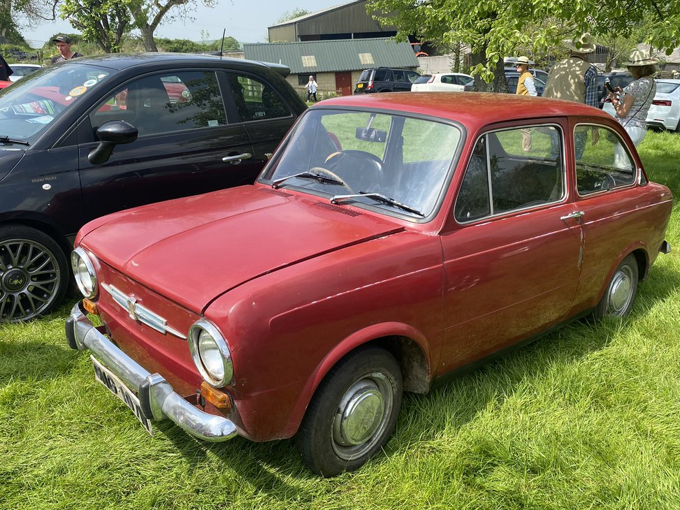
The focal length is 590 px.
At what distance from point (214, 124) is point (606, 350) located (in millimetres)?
3644

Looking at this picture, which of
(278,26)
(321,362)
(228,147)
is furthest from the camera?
(278,26)

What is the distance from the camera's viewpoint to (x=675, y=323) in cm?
440

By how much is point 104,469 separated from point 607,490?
7.90 ft

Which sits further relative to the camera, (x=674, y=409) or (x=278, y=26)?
(x=278, y=26)

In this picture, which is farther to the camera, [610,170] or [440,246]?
[610,170]

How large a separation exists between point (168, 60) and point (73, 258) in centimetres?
245

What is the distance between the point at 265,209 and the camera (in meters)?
3.23

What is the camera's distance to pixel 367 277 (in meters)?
2.61

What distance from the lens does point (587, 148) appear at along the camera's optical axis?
13.3ft

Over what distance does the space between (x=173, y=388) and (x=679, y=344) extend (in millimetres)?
3478

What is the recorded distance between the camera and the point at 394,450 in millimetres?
3007

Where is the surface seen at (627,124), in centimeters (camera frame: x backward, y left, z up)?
(-725, -360, 164)

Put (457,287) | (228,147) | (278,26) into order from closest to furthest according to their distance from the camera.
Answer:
(457,287), (228,147), (278,26)

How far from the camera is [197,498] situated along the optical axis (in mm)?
2696

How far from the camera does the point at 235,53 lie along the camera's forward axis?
48.4 meters

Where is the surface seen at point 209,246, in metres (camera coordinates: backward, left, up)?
(-2.76, 0.61, 0.04)

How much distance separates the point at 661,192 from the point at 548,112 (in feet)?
4.84

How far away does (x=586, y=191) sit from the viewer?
3827 millimetres

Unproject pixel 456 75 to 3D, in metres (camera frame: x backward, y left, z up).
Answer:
(-25.51, -5.10, 7.83)

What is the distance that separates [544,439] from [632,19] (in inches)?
288

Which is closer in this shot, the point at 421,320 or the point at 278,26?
the point at 421,320

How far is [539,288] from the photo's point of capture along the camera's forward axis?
347 centimetres
